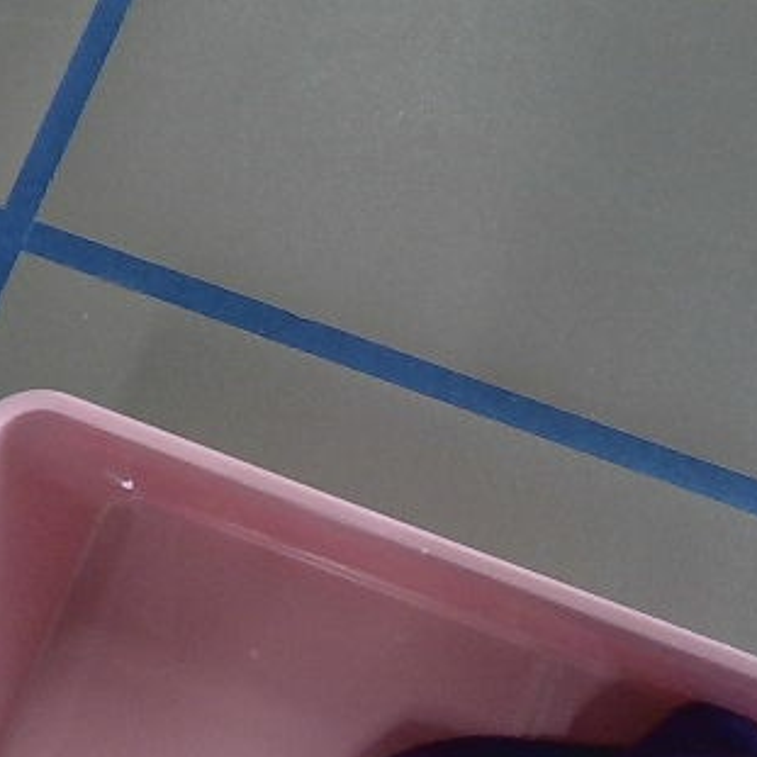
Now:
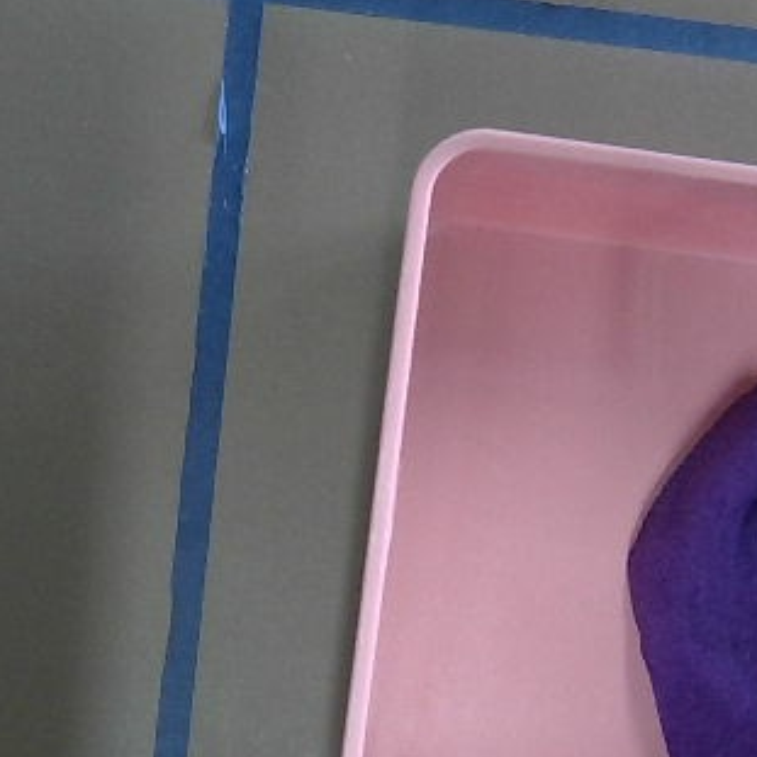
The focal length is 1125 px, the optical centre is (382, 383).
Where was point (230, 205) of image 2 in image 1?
out of view
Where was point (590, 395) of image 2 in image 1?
[236, 714]
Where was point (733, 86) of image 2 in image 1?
[455, 433]
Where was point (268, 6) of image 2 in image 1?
[24, 253]
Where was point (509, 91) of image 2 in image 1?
[233, 385]
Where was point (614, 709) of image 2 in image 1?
out of view
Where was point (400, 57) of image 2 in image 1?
[135, 329]
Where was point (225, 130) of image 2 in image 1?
out of view
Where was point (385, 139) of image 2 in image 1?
[98, 403]
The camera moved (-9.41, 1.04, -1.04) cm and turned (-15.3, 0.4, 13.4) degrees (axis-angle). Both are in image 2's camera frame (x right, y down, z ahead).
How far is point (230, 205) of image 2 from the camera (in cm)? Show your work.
Same point in image 1: out of view, so can't triangulate
Depth by eye ≈ 33.5 cm
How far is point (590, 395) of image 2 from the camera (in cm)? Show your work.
Same point in image 1: (236, 714)
Lens distortion: small
Corrected for the turn = (236, 714) rotated by (15.3, -0.4, -13.4) degrees = (278, 432)
Disparity in x = 278 − 590 = -312 px
Pixels from centre = 278 − 382 = -104 px
Depth = (focal length × move right − pixels from centre × move ahead) / disparity = (1125 × (-9.41) − (-104) × (-1.04)) / (-312) = (-10586.25 − 108.16) / (-312) = -10694.41 / (-312) = 34.3 cm
